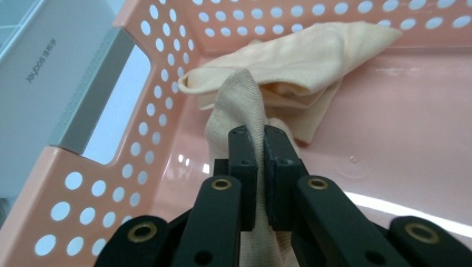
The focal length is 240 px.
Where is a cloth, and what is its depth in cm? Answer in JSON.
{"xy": [298, 63], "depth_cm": 15.7}
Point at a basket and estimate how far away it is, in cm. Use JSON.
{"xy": [391, 147], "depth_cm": 15.5}
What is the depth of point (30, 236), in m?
0.10
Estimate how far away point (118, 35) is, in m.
0.14
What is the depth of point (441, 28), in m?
0.16
